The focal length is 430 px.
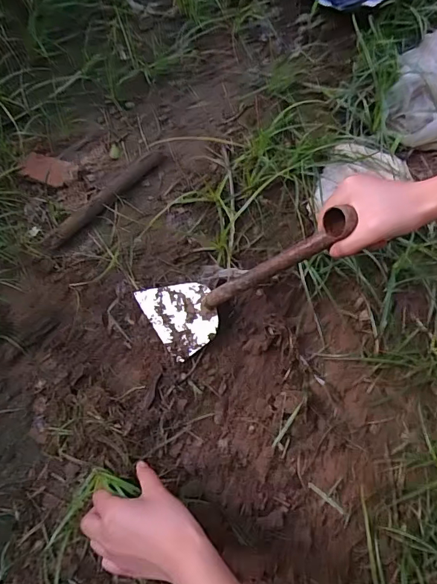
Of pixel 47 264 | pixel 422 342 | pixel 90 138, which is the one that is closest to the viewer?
pixel 422 342

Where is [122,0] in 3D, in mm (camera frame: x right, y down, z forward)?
(-169, -512, 763)

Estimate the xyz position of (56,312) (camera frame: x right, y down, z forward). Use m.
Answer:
(-0.218, 0.028, 0.583)

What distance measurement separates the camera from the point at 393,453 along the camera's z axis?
478 mm

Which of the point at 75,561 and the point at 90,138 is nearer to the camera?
the point at 75,561

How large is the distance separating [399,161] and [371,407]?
35.3 centimetres

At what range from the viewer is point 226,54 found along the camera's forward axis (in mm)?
748

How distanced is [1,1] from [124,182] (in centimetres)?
42.2

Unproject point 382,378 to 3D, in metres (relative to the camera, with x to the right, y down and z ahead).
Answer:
(0.198, 0.103, 0.522)

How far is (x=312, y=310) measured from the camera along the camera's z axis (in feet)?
1.841

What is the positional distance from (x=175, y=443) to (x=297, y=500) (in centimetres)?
14.9

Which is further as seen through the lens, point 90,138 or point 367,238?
point 90,138

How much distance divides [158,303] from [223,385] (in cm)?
13.3

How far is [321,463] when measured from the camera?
0.495m

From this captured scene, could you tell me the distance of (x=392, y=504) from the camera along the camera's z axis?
1.520ft

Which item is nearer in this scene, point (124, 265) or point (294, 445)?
point (294, 445)

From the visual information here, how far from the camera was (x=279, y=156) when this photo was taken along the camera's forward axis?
0.638m

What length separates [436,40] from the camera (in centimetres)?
64.7

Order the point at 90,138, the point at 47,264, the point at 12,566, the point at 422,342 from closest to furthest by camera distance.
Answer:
the point at 12,566, the point at 422,342, the point at 47,264, the point at 90,138

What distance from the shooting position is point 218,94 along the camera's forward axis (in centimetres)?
72.3

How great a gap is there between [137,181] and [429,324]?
1.475 feet

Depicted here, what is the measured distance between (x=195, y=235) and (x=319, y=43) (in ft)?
1.384

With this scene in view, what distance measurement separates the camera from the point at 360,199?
40.1 cm
